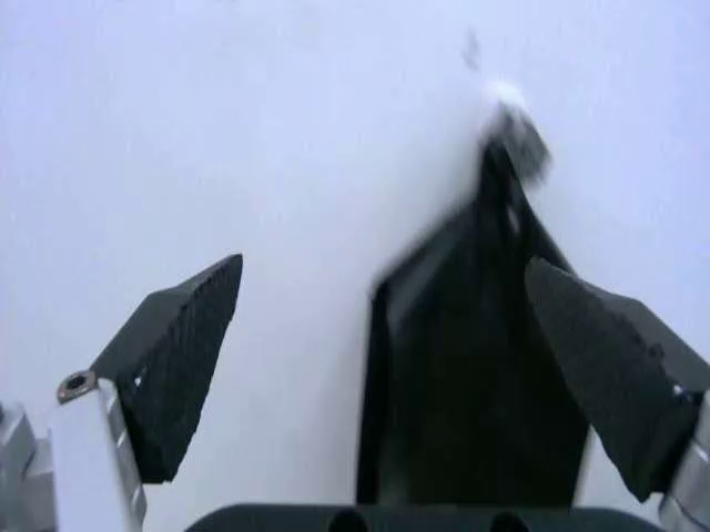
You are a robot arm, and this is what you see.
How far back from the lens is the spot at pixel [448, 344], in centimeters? 44.7 centimeters
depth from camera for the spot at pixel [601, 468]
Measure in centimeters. 56.3 centimeters
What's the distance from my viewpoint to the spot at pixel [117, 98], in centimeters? 36.9 centimeters
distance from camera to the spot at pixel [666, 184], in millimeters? 497 millimeters
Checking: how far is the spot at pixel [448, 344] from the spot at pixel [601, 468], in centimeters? 33.7 centimeters
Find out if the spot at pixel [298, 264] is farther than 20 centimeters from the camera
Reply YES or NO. YES
